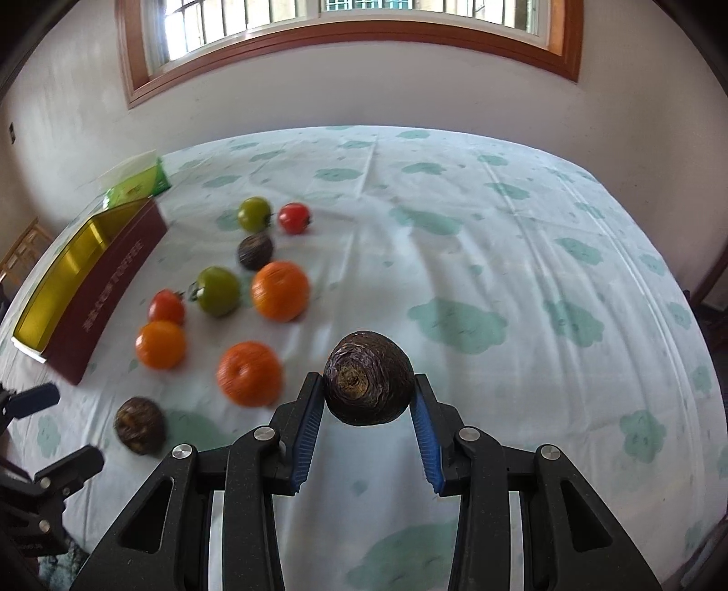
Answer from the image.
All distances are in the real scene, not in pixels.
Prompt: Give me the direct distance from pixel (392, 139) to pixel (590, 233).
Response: 364 millimeters

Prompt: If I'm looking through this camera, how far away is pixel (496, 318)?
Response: 189 millimeters

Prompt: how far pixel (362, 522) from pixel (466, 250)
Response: 222 millimeters

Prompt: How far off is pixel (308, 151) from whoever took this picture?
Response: 412 millimeters

